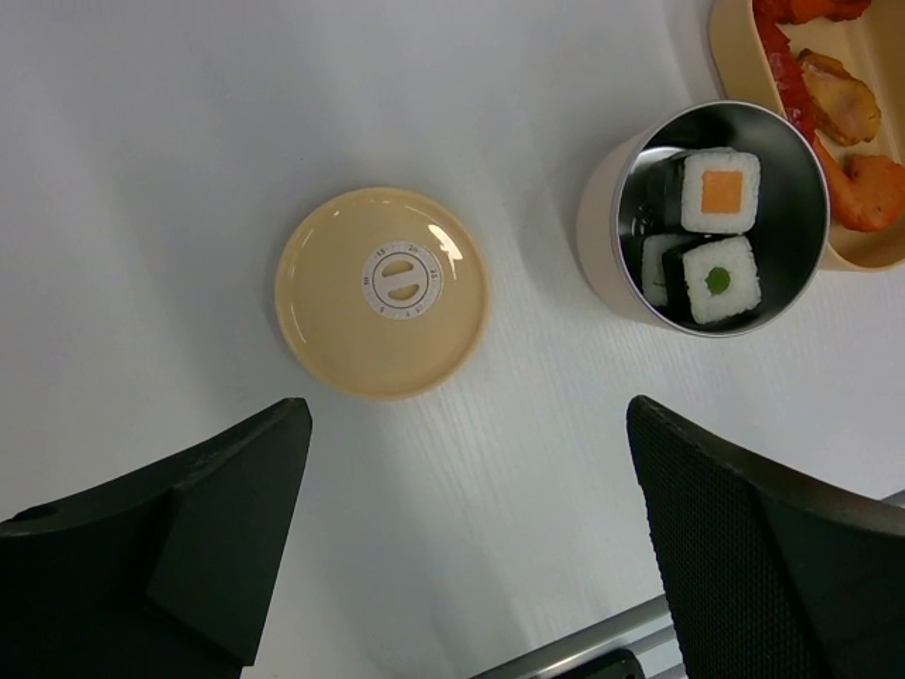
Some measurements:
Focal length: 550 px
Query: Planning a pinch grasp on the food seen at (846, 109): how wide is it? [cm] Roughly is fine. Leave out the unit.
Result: 3
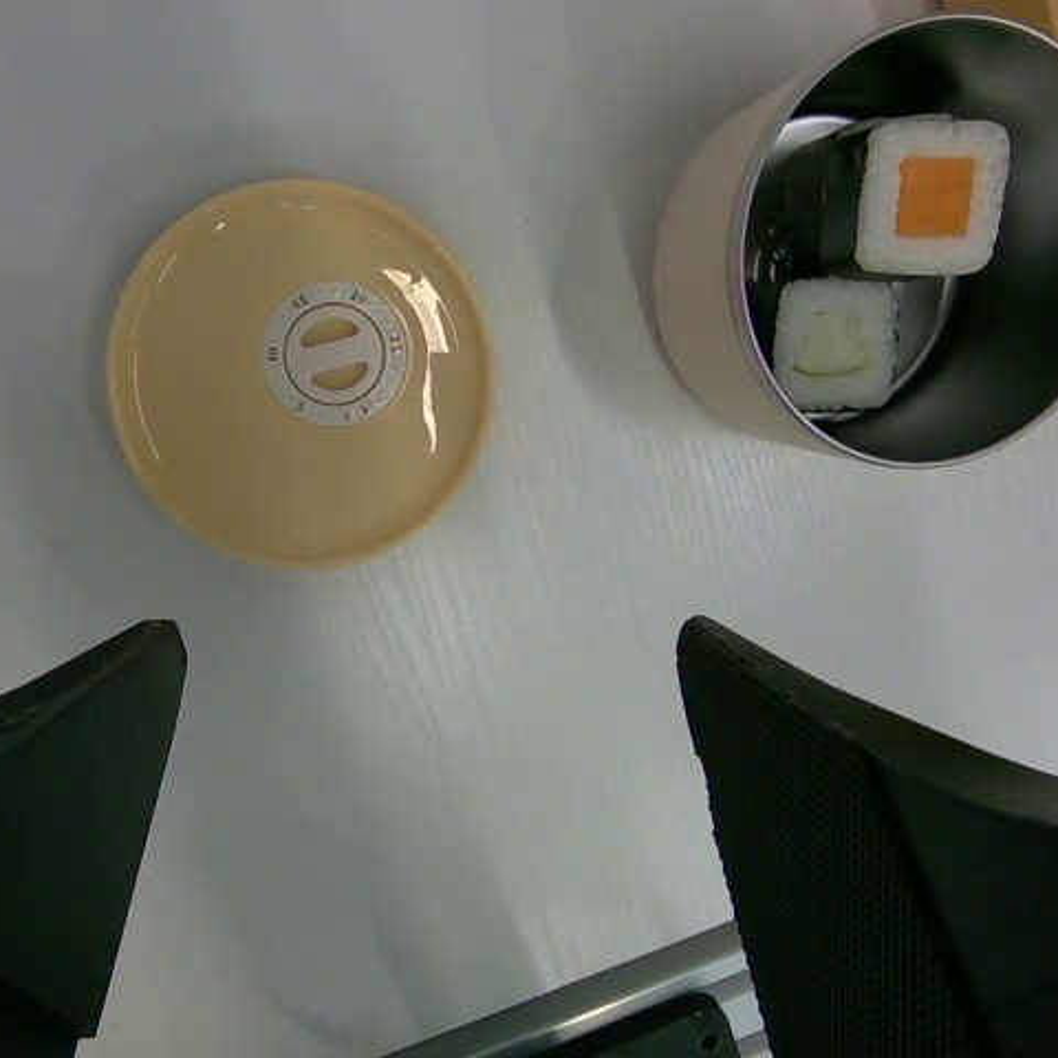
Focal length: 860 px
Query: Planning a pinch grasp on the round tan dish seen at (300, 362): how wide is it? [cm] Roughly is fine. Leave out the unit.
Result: 11
